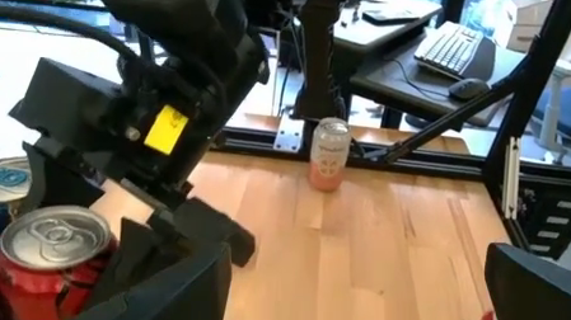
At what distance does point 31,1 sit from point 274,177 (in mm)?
1787

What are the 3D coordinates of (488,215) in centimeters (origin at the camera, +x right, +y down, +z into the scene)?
(37.7, 10.2, 73.0)

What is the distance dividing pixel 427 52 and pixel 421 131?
17.66 inches

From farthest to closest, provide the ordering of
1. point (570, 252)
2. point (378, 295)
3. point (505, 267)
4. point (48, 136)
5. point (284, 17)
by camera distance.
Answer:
point (570, 252) > point (378, 295) > point (284, 17) > point (48, 136) > point (505, 267)

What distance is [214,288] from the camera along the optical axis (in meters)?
0.093

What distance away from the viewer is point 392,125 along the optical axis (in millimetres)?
1038

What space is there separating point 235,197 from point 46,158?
1.532ft

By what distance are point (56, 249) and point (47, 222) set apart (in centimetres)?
2.4

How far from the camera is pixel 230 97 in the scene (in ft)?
0.873

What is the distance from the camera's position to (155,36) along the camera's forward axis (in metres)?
0.228

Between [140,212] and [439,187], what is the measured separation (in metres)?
0.550

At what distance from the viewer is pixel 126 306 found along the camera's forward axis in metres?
0.071

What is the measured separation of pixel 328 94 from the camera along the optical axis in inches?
28.31

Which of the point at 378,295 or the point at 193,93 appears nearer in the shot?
the point at 193,93

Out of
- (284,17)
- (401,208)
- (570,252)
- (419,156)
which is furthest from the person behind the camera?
(570,252)

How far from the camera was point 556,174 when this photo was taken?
824 millimetres

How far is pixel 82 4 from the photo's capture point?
1904 mm

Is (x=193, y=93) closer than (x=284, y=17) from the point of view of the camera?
Yes

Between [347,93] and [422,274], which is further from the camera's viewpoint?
[347,93]

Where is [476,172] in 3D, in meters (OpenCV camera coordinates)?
(0.394, 0.024, 0.821)

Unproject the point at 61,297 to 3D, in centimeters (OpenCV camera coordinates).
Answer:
(-12.9, 8.0, 24.2)

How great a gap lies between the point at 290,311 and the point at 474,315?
260 mm

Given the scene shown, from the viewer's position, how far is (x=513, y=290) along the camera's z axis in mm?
87
